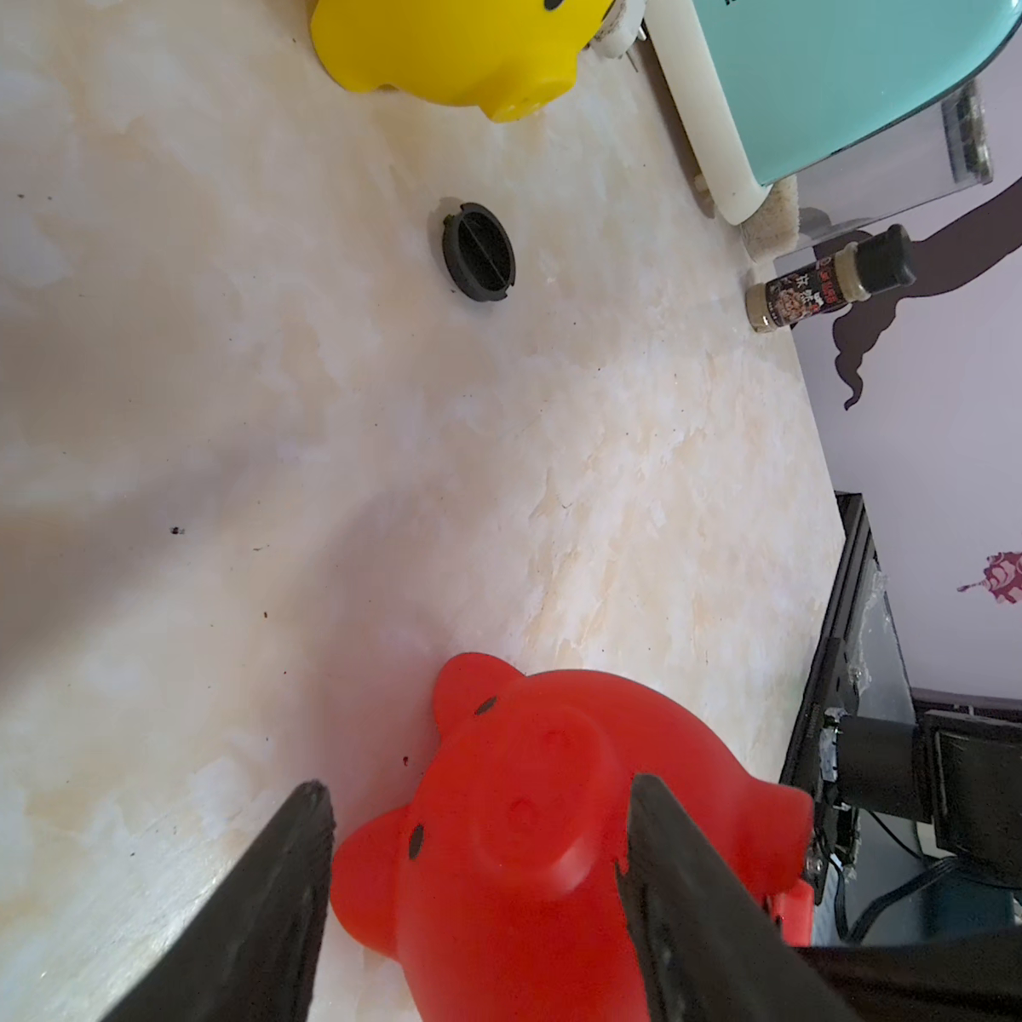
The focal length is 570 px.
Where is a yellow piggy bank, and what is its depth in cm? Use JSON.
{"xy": [486, 54], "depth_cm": 17.1}
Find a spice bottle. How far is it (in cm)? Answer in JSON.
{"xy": [872, 267], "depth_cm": 40.2}
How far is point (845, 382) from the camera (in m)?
0.618
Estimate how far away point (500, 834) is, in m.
0.129
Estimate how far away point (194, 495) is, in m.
0.150
